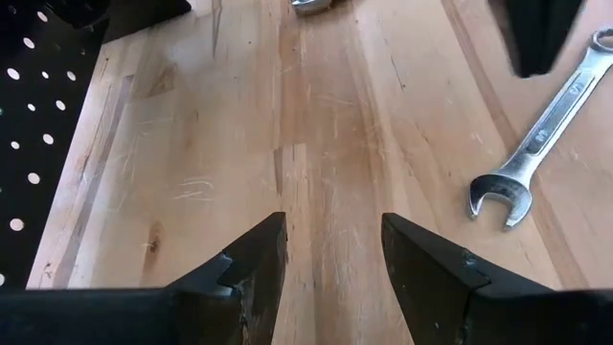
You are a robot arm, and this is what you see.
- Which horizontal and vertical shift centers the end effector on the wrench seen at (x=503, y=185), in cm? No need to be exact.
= right 7 and up 1
